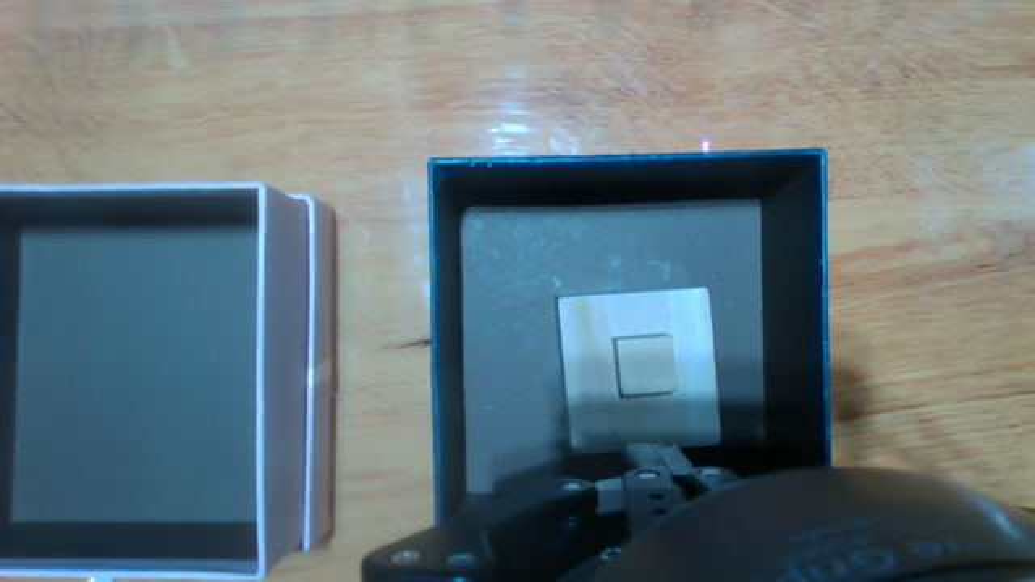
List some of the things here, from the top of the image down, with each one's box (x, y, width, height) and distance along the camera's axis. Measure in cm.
blue box: [429, 149, 402, 370]; 34.1 cm
white box: [0, 183, 335, 396]; 34.3 cm
square wooden block: [558, 288, 163, 165]; 27.3 cm

